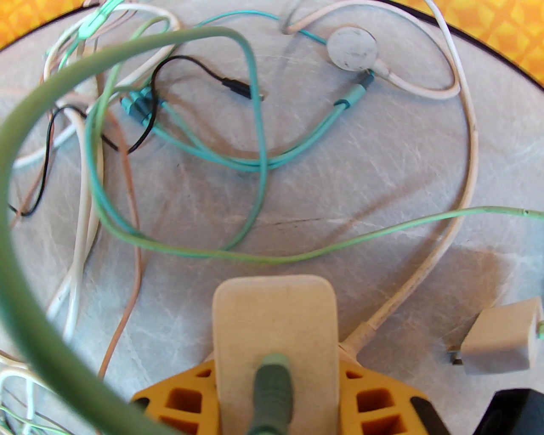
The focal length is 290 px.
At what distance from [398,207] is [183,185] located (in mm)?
131

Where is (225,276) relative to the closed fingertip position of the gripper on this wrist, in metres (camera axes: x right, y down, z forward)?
(-0.020, -0.019, 0.061)

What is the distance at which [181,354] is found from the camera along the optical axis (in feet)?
0.473

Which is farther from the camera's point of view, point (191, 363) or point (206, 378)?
point (191, 363)

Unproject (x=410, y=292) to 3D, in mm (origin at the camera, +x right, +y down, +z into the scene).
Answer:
(84, 39, 156)

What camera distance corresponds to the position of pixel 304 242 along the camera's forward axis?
15.8 centimetres

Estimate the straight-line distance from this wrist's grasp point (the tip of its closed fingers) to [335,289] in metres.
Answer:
0.075

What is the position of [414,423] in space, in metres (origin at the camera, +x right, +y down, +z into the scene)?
(0.033, 0.046, 0.047)

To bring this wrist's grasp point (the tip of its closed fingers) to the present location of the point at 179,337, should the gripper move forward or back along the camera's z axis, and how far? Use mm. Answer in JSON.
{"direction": "forward", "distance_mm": 54}

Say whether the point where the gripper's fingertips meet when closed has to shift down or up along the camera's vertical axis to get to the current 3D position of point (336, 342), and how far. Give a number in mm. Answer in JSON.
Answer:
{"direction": "up", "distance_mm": 17}

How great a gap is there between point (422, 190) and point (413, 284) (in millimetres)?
61

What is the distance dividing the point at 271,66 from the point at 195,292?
15.8cm

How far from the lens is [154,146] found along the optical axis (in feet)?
0.538

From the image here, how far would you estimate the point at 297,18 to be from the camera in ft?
0.625

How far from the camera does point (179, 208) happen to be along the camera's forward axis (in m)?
0.158

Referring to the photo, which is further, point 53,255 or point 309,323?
point 53,255

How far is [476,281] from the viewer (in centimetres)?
15.8

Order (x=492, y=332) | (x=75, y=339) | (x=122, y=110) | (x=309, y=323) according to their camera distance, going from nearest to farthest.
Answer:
1. (x=309, y=323)
2. (x=492, y=332)
3. (x=75, y=339)
4. (x=122, y=110)

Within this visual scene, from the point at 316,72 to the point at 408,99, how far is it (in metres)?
0.072

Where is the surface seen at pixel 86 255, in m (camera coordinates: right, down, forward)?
(-0.114, 0.018, 0.146)

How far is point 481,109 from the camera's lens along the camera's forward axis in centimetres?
18.6

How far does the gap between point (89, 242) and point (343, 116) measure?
18.1cm

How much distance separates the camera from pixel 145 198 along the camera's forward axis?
0.519ft

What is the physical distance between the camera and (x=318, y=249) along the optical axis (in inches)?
6.18

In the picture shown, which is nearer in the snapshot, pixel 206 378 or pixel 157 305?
pixel 206 378

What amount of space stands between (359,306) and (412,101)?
153 mm

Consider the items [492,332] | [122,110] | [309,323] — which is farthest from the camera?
[122,110]
